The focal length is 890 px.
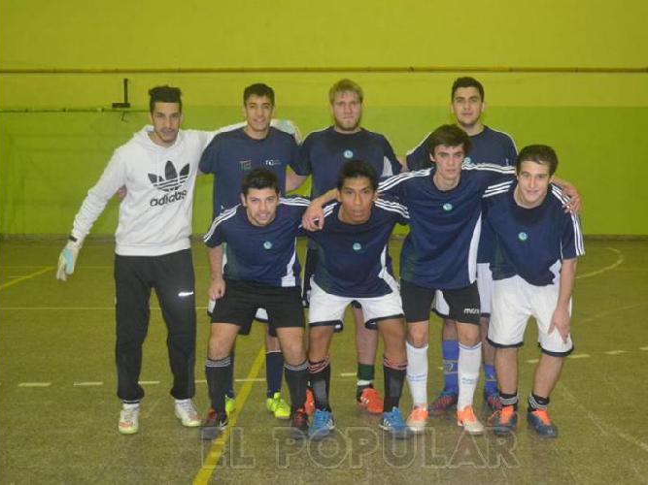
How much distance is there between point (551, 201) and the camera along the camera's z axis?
4.95 m

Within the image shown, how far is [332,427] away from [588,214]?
476 inches

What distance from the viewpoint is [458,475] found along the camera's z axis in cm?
443

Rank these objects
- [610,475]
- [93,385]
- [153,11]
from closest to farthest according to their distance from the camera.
[610,475] → [93,385] → [153,11]

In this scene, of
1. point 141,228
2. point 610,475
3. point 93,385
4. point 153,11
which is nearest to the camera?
point 610,475

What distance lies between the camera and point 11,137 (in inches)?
634

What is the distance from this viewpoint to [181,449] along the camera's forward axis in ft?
16.0

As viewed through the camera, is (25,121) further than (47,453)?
Yes

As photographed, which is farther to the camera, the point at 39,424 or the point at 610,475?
the point at 39,424

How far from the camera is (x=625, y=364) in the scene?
675 centimetres

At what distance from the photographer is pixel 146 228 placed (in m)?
5.18

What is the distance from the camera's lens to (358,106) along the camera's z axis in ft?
17.6

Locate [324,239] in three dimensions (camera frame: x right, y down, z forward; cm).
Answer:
(1, -2, 505)

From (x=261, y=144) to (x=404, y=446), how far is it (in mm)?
1987

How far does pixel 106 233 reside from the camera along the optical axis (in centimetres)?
1604

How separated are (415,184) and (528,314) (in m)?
1.00

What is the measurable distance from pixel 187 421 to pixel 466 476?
175 centimetres

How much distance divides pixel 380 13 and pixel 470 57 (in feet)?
5.79

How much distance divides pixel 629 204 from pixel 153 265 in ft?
41.9

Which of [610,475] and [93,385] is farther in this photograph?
[93,385]

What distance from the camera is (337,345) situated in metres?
7.46

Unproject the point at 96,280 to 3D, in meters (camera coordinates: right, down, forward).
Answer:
(-2.87, 0.48, 11.35)

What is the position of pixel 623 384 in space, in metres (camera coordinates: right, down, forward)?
(2.10, 1.00, 6.15)
